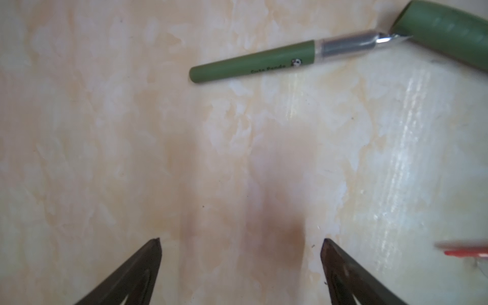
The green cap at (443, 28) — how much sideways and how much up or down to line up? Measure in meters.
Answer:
0.098 right, then 0.099 up
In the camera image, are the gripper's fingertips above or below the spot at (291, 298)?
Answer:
above
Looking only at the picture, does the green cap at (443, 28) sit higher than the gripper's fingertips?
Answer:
yes
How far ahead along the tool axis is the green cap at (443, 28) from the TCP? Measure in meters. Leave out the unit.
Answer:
0.034
